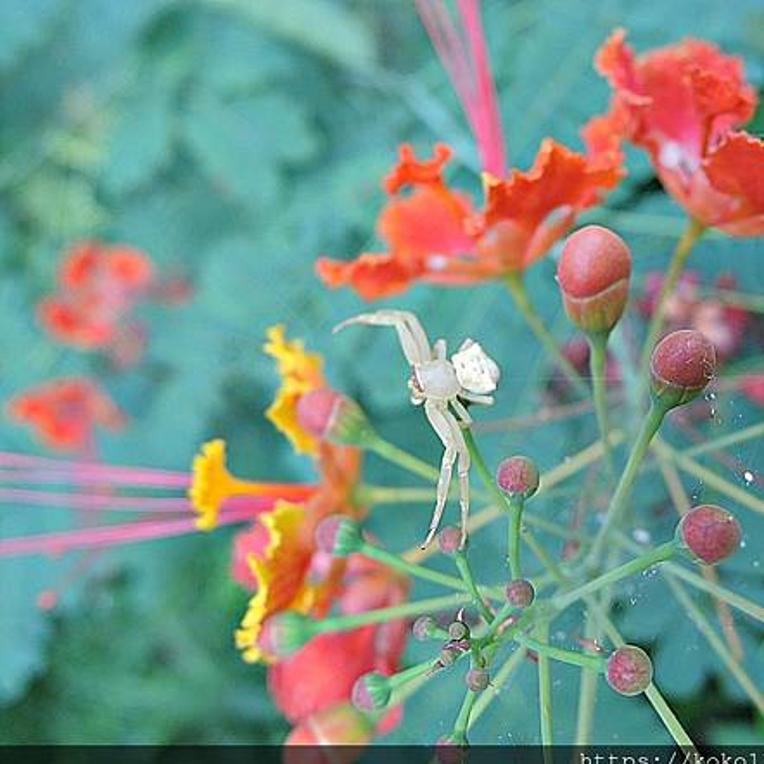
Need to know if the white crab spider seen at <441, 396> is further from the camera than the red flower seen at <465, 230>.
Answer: Nope
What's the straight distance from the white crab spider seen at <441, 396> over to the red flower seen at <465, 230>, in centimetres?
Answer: 3.9 centimetres
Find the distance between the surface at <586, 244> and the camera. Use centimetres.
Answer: 19.1 centimetres
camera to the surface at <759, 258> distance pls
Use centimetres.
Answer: 26.3 centimetres
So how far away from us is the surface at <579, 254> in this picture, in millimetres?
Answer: 192 millimetres
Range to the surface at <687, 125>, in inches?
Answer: 8.4 inches
